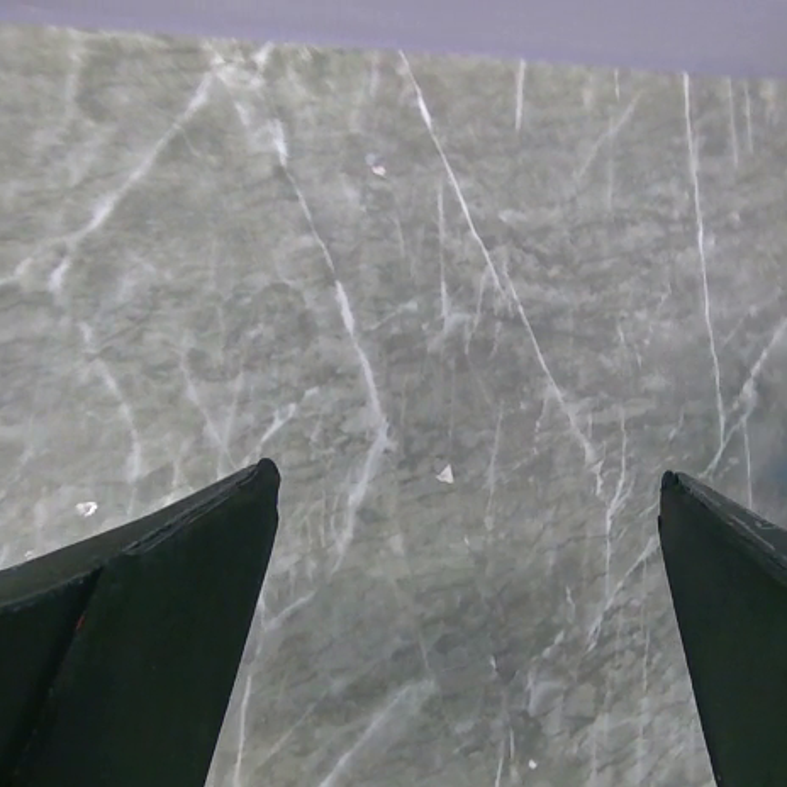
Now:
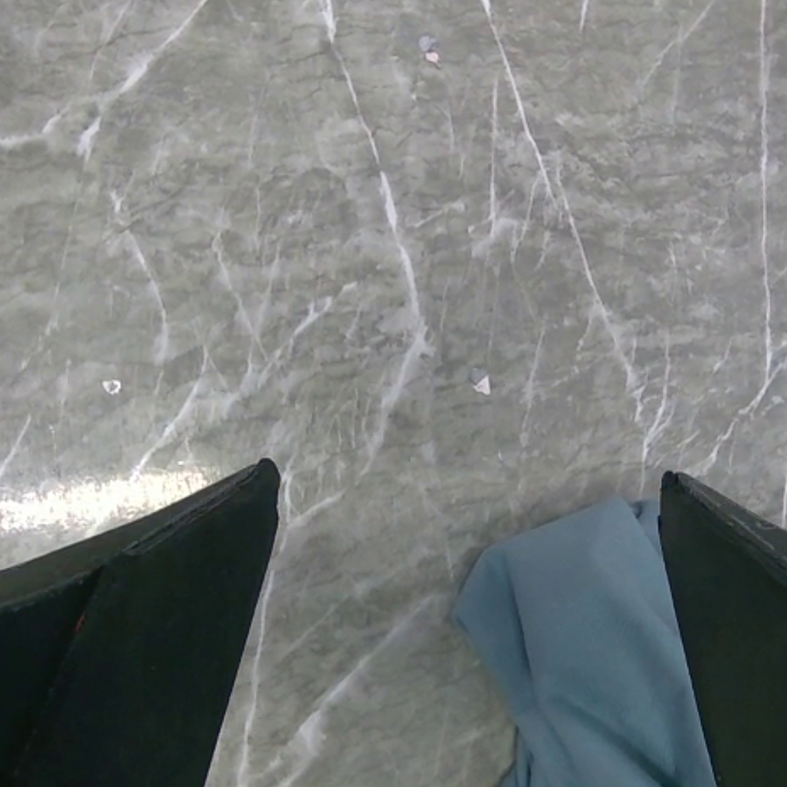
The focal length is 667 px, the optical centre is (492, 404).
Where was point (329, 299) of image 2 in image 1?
[293, 405]
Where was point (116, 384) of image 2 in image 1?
[90, 505]
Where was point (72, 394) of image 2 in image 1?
[48, 519]
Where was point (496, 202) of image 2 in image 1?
[447, 299]
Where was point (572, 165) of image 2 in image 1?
[517, 257]
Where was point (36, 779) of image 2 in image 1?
on the gripper
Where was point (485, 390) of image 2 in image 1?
[449, 479]
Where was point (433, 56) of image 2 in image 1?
[379, 170]
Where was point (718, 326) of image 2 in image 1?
[670, 396]
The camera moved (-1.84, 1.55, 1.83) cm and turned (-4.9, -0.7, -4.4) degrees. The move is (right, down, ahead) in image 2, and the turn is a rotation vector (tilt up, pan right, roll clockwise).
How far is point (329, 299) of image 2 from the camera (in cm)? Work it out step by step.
Match in image 1: (293, 405)
Lens distortion: small
Without the rotation = (293, 405) rotated by (4.9, 0.7, 4.4) degrees = (304, 333)
Disparity in y = 333 − 299 = 34 px
Pixels from centre = 333 − 404 = -71 px
Depth = (focal length × move down − pixels from centre × move ahead) ÷ disparity = (667 × 1.55 − (-71) × 1.83) ÷ 34 = (1033.85 − (-129.93)) ÷ 34 = 1163.78 ÷ 34 = 34.2 cm
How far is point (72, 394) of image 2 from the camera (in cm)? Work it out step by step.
Match in image 1: (48, 519)
Lens distortion: small
Without the rotation = (48, 519) rotated by (4.9, 0.7, 4.4) degrees = (58, 427)
Disparity in y = 427 − 394 = 33 px
Pixels from centre = 427 − 404 = 23 px
Depth = (focal length × move down − pixels from centre × move ahead) ÷ disparity = (667 × 1.55 − 23 × 1.83) ÷ 33 = (1033.85 − 42.09) ÷ 33 = 991.76 ÷ 33 = 30.1 cm
